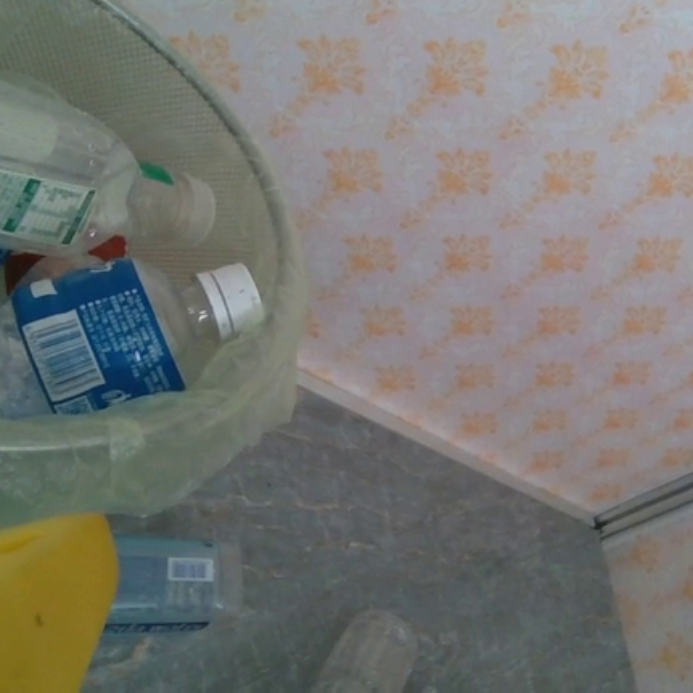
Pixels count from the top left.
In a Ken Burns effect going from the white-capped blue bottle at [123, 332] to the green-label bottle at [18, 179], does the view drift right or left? left
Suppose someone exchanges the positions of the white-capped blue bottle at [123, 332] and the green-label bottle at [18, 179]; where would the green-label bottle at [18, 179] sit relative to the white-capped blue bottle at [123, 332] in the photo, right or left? right
